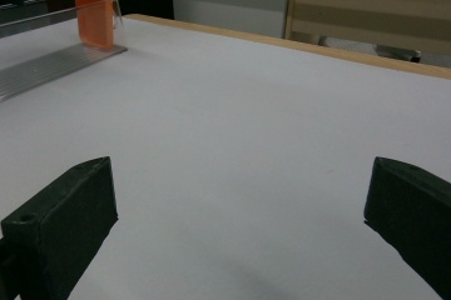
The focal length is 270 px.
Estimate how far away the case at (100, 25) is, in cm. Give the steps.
Real span ~ 5.2 cm
Edges: (78, 25), (115, 25)
Span in pixels = 115 - 78 = 37 px
Depth = focal length * real span / span in pixels = 270 * 5.2 / 37 = 37.9 cm
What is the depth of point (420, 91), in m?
0.29
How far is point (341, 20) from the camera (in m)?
1.29
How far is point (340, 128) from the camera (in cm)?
24.9
